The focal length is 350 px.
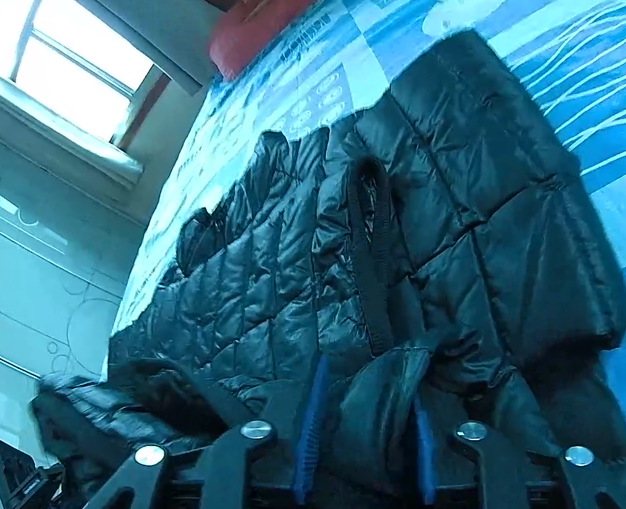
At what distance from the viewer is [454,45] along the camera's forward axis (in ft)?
0.596

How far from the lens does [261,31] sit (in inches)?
44.79

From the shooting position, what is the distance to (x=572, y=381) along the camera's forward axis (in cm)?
8.9

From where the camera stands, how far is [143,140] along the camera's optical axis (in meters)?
2.022

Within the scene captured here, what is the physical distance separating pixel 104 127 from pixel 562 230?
2.680m

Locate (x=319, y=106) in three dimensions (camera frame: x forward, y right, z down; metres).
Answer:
(0.411, 0.003, -0.183)

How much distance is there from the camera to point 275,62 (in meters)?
0.812

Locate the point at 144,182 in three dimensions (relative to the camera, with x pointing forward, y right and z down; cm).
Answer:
(227.0, -120.6, -51.7)

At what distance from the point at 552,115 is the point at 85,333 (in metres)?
2.415

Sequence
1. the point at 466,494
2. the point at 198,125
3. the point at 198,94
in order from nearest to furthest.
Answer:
the point at 466,494 → the point at 198,125 → the point at 198,94

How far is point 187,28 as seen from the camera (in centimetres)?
141.8

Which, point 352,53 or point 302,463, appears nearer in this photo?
point 302,463

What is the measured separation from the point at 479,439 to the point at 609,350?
77mm

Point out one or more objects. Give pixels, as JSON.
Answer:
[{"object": "bright window", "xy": [62, 38]}]

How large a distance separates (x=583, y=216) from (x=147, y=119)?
2294mm

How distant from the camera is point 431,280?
142mm

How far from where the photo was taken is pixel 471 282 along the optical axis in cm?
12.7

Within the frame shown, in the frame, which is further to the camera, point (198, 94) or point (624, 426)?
point (198, 94)
